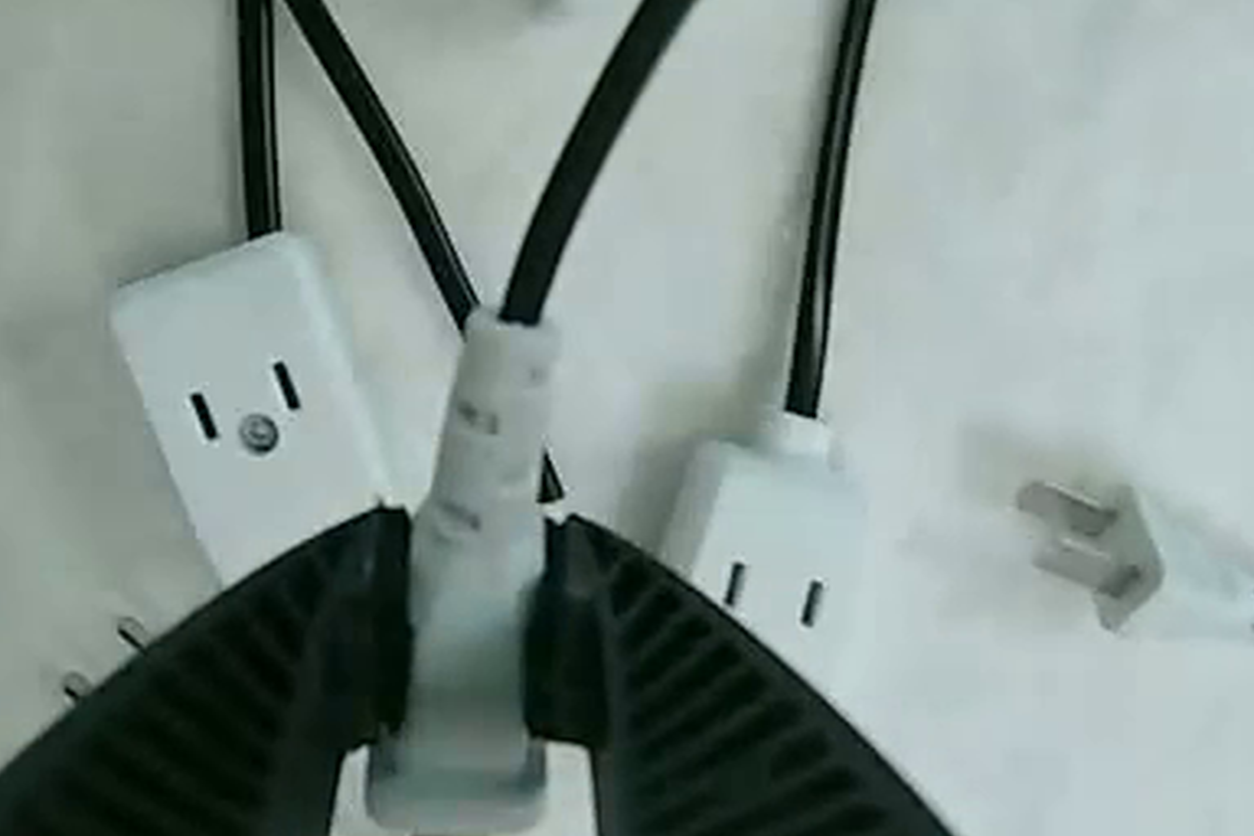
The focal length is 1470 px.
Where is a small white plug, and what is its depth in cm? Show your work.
Pixel: (1144, 563)
Opposite edges: (1136, 634), (1198, 534)
Size in the image = sqrt((1198 - 1136)^2 + (634 - 534)^2) = 118 px
Actual size: about 1.9 cm
Depth = focal length * actual size / size in the image = 1470 * 1.9 / 118 = 23.7 cm
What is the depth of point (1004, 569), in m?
0.240
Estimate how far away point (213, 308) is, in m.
0.214
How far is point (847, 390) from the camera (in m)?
0.235
